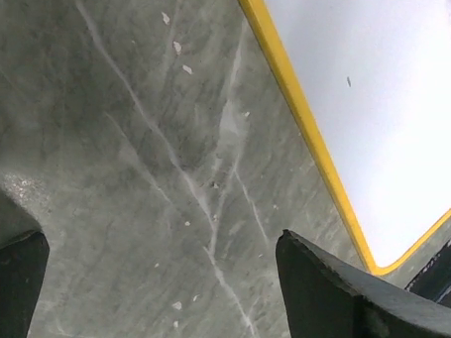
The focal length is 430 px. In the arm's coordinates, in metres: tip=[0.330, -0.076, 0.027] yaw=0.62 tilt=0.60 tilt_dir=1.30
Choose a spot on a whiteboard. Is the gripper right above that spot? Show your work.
Whiteboard: pixel (427, 40)
Spot straight below the gripper: (133, 206)
Offset right in the image ≈ 0.152 m
Offset up in the image ≈ 0.050 m
Image right, in the arm's axes = (cos(yaw), sin(yaw)) = (cos(0.62), sin(0.62)) = (0.814, 0.581)
Image up, in the arm's axes = (-sin(yaw), cos(yaw)) = (-0.581, 0.814)
Move = offset right * image right + offset up * image up = 0.152 * (0.814, 0.581) + 0.050 * (-0.581, 0.814) = (0.095, 0.129) m
Target = tip + move = (0.330, -0.076) + (0.095, 0.129) = (0.425, 0.053) m
Distance to move = sqrt(0.095^2 + 0.129^2) = 0.160 m
Lined up (within 0.02 m)? 0.160 >= 0.02, so no
